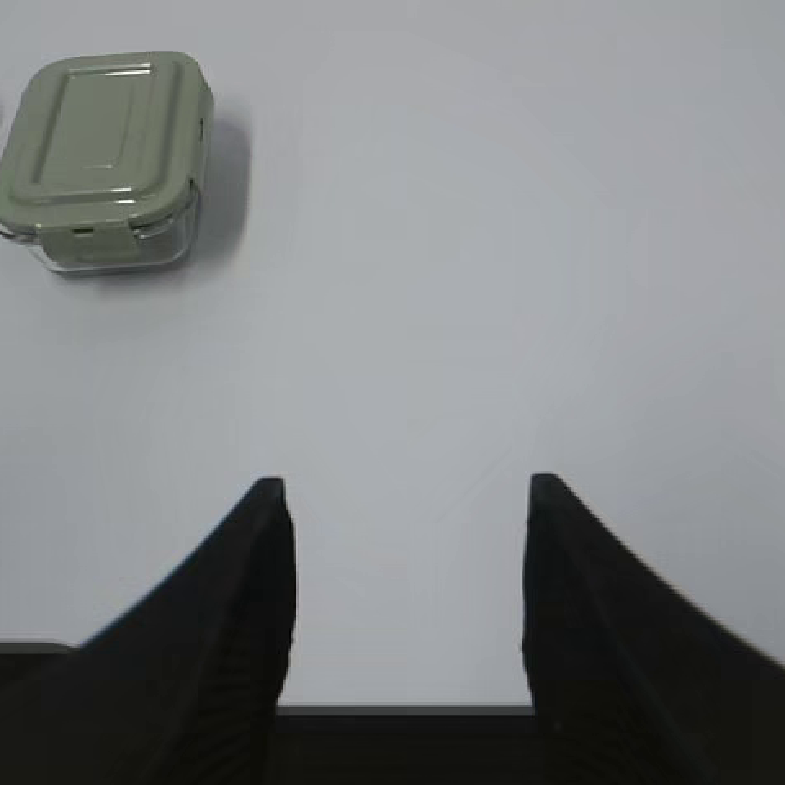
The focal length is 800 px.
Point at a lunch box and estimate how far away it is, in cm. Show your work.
Location: (102, 156)
Edges: (3, 151), (205, 171)
Apparent size = sqrt((205 - 3)**2 + (171 - 151)**2) = 203 px
True size ~ 10.3 cm
Depth = focal length * true size / apparent size = 800 * 10.3 / 203 = 40.6 cm
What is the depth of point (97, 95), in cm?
44.4
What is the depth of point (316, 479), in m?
0.37
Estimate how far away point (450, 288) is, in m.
0.44
